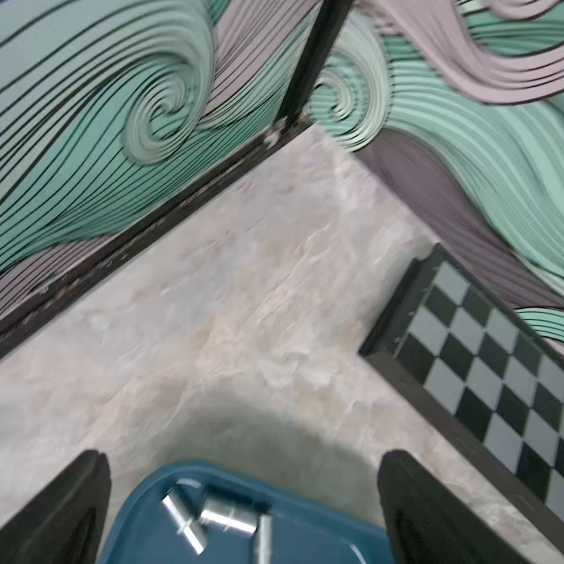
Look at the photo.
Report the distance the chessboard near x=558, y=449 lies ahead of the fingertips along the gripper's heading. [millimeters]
166 millimeters.
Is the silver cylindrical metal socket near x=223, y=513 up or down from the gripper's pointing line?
It's down.
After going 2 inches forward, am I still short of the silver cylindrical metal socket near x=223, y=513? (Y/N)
Y
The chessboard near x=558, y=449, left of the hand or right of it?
From what I can see, right.
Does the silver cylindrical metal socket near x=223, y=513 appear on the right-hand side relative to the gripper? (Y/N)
N
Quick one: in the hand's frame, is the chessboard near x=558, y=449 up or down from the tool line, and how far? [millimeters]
It's 213 millimeters down.
